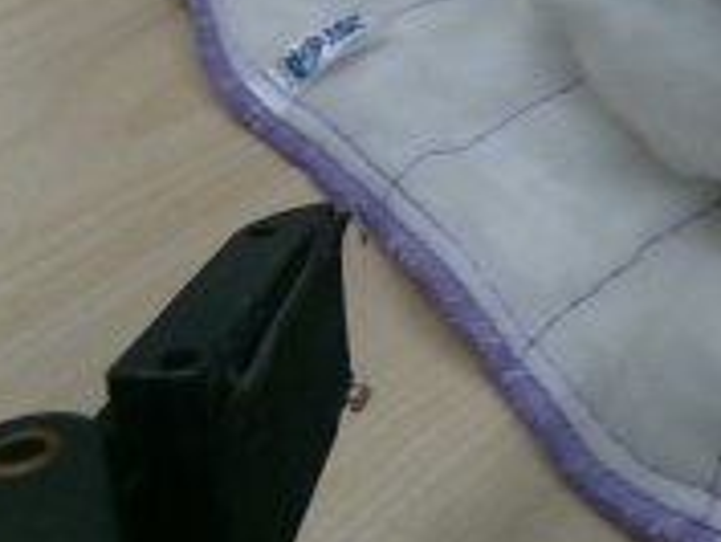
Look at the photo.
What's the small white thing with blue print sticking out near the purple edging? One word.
Label
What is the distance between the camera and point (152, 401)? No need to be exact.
7 cm
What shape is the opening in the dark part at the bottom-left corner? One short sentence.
It's a round hole.
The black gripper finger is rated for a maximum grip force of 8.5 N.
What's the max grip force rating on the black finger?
8.5 N
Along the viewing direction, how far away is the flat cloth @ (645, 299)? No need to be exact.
17 cm
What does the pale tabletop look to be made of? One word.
Wood
